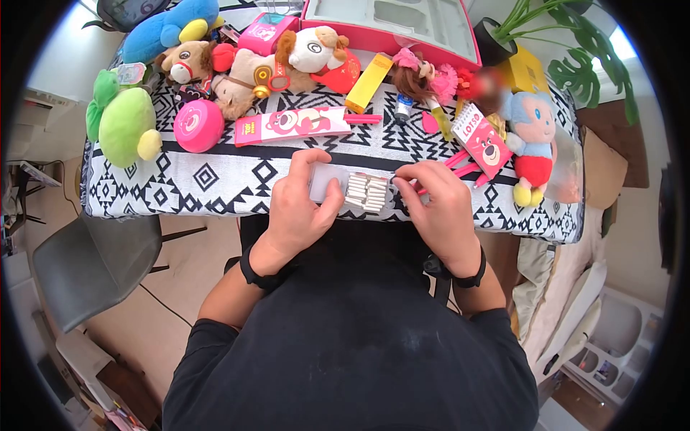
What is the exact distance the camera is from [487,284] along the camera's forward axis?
0.299m

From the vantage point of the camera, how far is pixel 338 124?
0.305 metres

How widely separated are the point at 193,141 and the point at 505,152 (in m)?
0.529

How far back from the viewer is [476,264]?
264mm

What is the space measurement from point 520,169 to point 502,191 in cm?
6.5

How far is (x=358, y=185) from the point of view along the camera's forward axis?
1.057ft

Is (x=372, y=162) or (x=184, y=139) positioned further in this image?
(x=372, y=162)

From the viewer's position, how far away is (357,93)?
0.967 feet

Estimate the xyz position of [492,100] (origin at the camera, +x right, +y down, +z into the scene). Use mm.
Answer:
(303, -233, 318)

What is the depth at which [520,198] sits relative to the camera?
0.344 metres

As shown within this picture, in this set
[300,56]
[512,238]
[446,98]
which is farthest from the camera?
[512,238]

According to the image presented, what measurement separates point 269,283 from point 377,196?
0.702 feet

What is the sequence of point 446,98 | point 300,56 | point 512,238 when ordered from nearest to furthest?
point 300,56 → point 446,98 → point 512,238

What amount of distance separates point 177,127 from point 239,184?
13.6 cm

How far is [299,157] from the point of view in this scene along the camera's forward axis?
24.0 cm

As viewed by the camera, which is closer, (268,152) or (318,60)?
(318,60)

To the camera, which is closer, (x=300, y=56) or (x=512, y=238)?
(x=300, y=56)

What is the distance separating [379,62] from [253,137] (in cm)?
23.3

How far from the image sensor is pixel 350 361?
0.185 meters

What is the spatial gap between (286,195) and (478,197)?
0.338 meters

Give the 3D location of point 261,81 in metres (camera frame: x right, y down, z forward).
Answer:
(-0.114, -0.196, 0.263)

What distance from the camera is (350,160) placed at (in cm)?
33.0

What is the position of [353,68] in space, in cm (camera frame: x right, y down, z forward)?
(2.1, -22.7, 28.3)
